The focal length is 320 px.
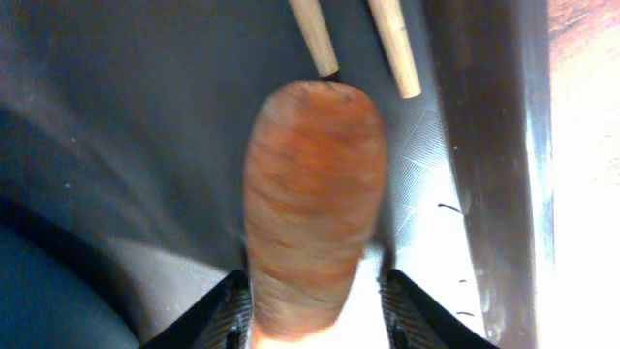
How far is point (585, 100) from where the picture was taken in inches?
2.73

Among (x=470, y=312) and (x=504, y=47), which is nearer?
(x=504, y=47)

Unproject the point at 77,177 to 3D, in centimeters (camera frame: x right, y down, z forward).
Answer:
(-6.3, 0.1, 8.3)

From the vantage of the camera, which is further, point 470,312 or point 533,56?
point 470,312

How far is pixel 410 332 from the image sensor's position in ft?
0.218

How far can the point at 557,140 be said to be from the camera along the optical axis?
0.243 ft

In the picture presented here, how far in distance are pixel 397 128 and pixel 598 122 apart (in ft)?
0.152

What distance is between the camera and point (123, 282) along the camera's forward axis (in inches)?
3.99

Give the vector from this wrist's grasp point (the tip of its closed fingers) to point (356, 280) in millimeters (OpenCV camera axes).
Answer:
(15, -1, 2)

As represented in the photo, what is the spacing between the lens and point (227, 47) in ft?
0.214

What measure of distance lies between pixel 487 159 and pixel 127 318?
12.5cm

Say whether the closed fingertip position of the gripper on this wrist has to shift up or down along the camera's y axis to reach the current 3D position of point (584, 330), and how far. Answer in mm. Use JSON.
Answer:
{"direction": "down", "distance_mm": 20}

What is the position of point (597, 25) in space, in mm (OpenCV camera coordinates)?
(57, -30, 62)

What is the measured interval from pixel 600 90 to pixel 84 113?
0.117 metres

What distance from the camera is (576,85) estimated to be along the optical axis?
68mm

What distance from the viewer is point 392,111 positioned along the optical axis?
70mm

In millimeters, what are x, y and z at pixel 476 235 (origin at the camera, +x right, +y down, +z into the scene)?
(45, 17, 86)

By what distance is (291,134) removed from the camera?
6.8 centimetres

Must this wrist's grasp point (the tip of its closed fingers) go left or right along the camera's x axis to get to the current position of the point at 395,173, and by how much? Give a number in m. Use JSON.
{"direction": "right", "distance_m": 0.022}

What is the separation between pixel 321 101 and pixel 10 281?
8.7cm

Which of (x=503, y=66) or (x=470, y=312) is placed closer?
(x=503, y=66)

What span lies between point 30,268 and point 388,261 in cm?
9.8

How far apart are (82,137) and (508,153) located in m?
0.104

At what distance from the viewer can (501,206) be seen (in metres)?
0.082

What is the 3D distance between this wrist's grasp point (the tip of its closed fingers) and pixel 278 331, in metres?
0.017
